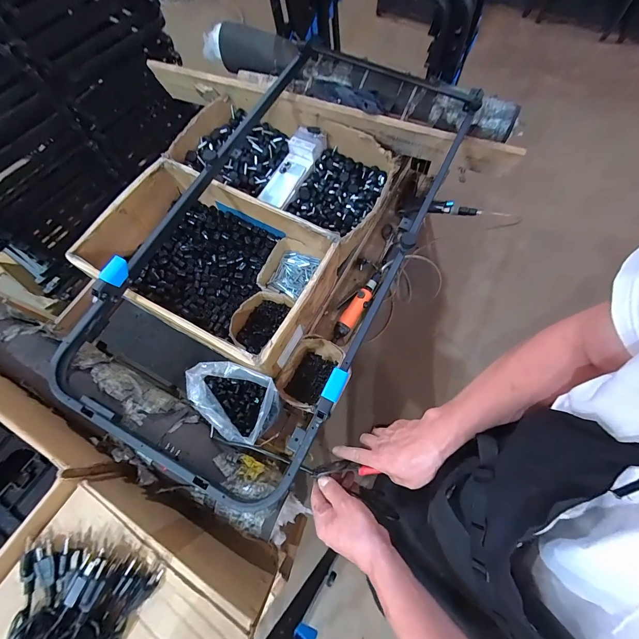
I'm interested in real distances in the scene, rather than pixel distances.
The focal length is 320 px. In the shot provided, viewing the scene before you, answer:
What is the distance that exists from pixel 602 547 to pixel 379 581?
0.884ft

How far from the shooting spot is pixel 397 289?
1.504 meters

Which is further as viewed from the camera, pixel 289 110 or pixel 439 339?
pixel 439 339

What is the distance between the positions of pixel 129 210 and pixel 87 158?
1181mm

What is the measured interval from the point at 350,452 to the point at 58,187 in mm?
2002

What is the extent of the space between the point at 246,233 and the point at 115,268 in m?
0.338

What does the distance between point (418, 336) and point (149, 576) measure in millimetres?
1339

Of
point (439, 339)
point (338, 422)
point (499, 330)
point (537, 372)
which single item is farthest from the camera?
point (499, 330)

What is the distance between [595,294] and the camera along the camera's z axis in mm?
1634

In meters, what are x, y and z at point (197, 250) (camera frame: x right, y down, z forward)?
(-0.334, -0.189, 0.883)

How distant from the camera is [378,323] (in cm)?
154.2

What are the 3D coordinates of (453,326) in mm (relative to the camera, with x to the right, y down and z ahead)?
(655, 34, 1573)

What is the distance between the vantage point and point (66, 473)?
481mm

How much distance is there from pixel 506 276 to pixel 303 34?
55.03 inches

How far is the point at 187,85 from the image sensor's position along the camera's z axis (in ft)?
3.305

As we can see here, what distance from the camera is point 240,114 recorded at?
102.8cm

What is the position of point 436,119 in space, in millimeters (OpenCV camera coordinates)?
(321, -550, 886)

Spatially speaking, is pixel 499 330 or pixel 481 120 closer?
pixel 481 120

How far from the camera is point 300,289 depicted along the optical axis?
0.833 meters

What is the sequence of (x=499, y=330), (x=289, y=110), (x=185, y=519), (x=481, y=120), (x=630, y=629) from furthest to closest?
1. (x=499, y=330)
2. (x=289, y=110)
3. (x=481, y=120)
4. (x=185, y=519)
5. (x=630, y=629)

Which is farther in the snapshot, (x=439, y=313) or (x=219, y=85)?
(x=439, y=313)

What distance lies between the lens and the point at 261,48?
1005mm

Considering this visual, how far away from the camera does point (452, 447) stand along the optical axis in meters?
0.433
